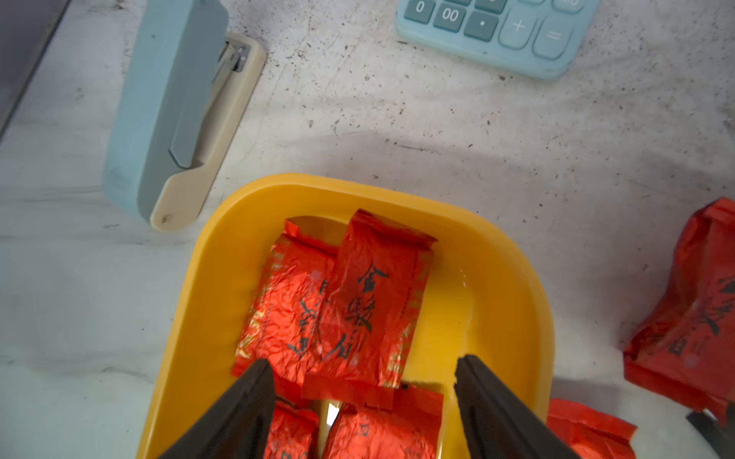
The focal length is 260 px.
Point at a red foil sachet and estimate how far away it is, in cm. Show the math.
Pixel: (368, 434)
Opposite edges: (334, 423), (440, 423)
Apparent size = 440 - 334 = 106 px
Physical size ~ 6.1 cm
Depth = focal length * physical size / apparent size = 260 * 6.1 / 106 = 15.0 cm
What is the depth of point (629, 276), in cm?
15.2
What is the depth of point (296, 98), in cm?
20.3
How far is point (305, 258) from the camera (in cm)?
16.0
